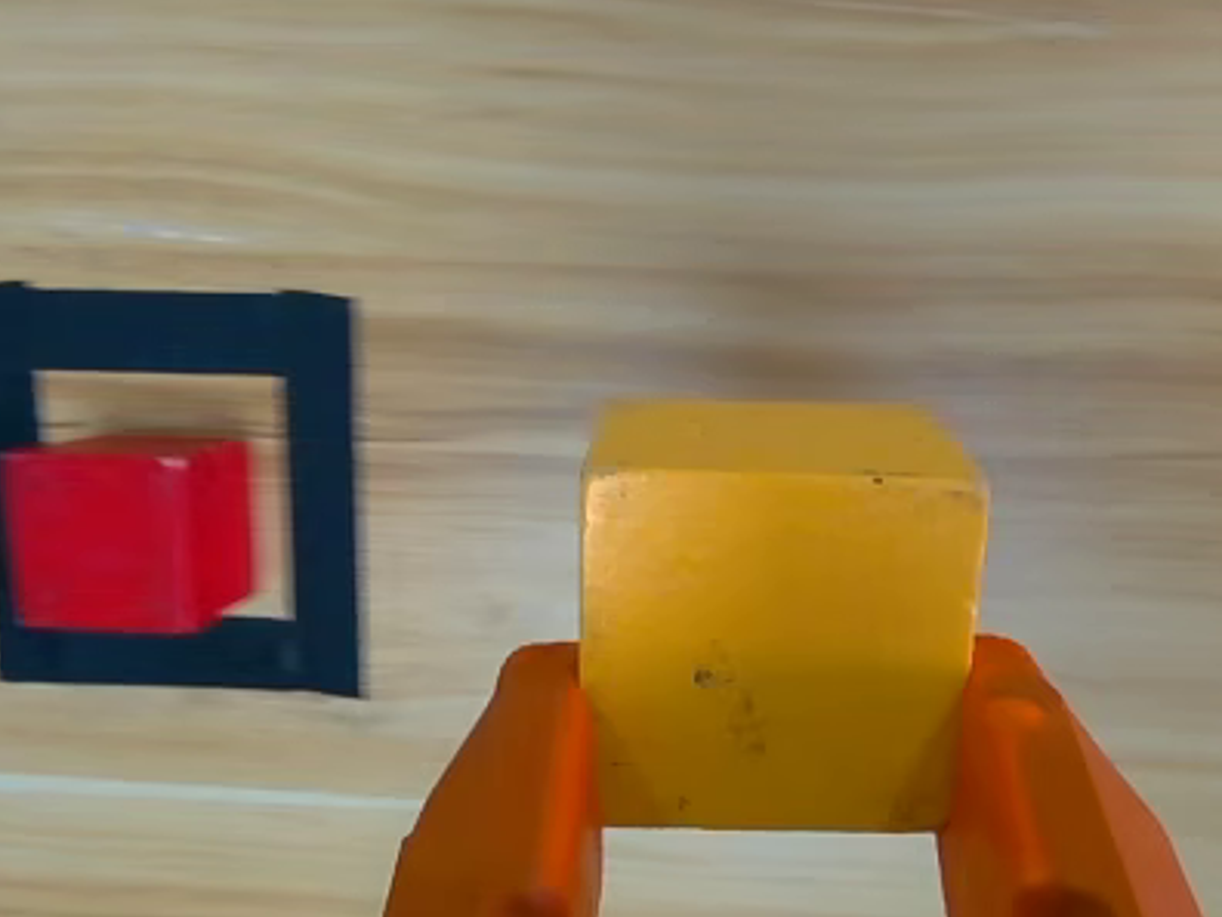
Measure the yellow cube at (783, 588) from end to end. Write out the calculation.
Physical span: about 4.9 cm
Edges: (779, 826), (787, 403)
Span in the image = sqrt((787 - 779)^2 + (826 - 403)^2) = 423 px
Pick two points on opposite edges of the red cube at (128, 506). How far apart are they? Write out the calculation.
Physical span: about 4.4 cm
Edges: (128, 436), (128, 631)
Span in the image = 631 - 436 = 195 px
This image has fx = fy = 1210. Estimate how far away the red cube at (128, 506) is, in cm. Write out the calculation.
Distance from the camera = focal length * physical span / span in the image = 1210 * 4.4 / 195 = 27.3 cm
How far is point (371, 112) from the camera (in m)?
0.282
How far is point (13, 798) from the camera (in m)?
0.331
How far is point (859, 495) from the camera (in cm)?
11.9
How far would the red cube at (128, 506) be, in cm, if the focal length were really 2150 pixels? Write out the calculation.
Distance from the camera = focal length * physical span / span in the image = 2150 * 4.4 / 195 = 48.5 cm
